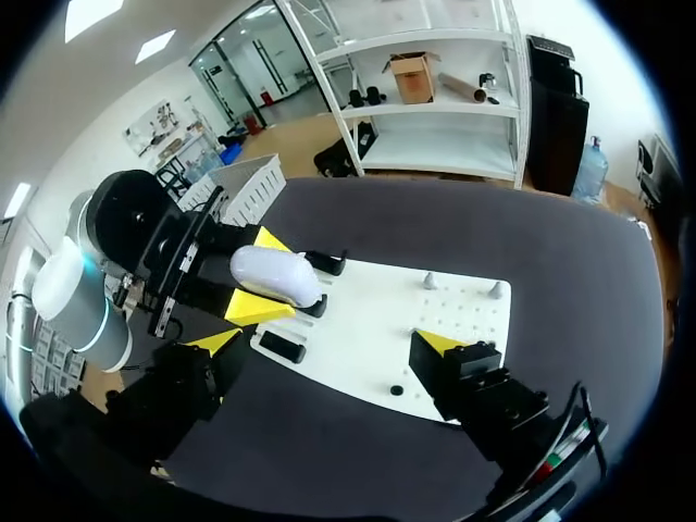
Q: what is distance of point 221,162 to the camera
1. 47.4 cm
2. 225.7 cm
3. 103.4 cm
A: 2. 225.7 cm
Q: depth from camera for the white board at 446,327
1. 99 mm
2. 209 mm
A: 2. 209 mm
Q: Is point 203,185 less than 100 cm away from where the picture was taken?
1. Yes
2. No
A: 1. Yes
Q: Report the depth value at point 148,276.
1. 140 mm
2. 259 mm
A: 1. 140 mm
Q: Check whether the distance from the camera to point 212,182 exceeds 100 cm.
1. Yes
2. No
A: 2. No
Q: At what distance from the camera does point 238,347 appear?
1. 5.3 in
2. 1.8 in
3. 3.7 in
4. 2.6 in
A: 3. 3.7 in
